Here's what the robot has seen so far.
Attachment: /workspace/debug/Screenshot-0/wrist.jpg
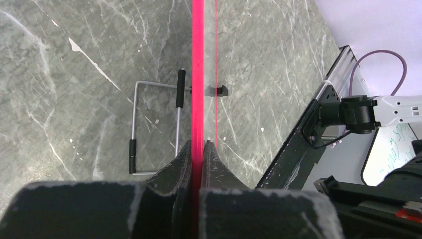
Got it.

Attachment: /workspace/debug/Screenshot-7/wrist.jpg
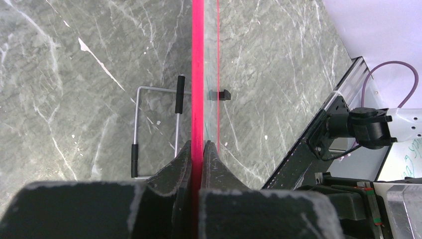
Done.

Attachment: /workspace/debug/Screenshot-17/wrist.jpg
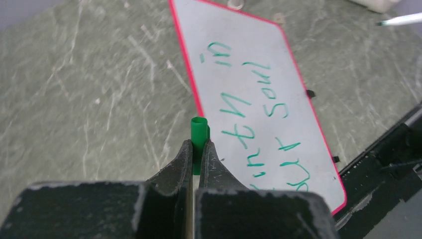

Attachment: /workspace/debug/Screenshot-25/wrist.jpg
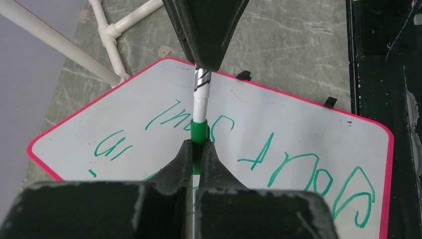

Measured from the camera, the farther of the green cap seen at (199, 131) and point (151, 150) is point (151, 150).
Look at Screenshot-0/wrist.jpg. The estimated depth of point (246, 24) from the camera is 0.483 metres.
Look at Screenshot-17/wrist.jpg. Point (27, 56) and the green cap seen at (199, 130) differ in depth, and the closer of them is the green cap seen at (199, 130).
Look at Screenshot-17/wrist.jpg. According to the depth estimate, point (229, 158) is 0.289 metres from the camera.
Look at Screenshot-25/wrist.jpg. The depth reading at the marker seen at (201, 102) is 0.130 metres.
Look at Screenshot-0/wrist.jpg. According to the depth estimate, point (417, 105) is 0.406 metres from the camera.
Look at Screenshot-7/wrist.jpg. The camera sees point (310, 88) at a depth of 0.566 metres.
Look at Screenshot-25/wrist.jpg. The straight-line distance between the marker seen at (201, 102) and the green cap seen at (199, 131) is 0.019 metres.
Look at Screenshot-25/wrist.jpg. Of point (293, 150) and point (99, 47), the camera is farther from point (99, 47).
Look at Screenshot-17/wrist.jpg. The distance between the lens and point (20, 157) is 0.430 metres.
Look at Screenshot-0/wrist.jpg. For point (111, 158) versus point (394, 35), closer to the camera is point (111, 158).
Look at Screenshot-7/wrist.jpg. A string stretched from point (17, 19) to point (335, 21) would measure 0.755 metres.
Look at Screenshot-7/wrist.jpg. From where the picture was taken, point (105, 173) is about 0.329 metres away.
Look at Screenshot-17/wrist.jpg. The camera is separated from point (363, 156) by 0.492 metres.
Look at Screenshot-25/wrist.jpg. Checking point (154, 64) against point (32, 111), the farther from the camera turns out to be point (32, 111).
